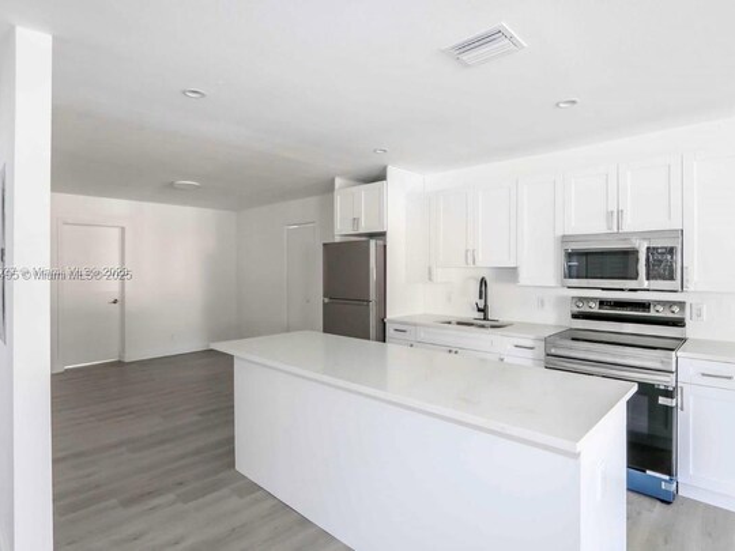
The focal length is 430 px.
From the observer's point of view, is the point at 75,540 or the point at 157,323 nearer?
the point at 75,540

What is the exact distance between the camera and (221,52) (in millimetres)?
2072

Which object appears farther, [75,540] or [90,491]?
[90,491]

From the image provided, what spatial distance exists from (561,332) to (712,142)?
1.67 m

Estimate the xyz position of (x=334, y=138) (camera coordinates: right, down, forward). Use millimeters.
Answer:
(-255, -1074, 3366)

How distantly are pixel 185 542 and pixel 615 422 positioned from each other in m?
2.11

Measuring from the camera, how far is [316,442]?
2.31m

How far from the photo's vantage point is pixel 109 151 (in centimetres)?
385

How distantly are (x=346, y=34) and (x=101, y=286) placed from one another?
585cm

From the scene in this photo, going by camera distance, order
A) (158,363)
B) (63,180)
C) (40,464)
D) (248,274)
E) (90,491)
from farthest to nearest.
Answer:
(248,274) → (158,363) → (63,180) → (90,491) → (40,464)

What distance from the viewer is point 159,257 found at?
674 centimetres

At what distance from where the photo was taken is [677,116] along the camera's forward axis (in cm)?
274

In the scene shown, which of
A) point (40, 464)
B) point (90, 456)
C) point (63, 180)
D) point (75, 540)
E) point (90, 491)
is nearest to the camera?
point (40, 464)

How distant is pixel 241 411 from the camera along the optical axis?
2923 mm

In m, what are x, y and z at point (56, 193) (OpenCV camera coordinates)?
(-4.00, -1.05, 5.74)

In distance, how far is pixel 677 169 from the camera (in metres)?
2.65

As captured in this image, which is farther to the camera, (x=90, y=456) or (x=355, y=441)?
(x=90, y=456)

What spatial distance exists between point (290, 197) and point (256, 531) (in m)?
4.70

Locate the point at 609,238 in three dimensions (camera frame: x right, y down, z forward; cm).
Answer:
(172, -26, 295)

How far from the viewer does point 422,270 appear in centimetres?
439

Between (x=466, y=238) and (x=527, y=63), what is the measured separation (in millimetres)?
1927

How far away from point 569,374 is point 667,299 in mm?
1626

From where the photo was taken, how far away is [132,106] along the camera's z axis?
2780 millimetres
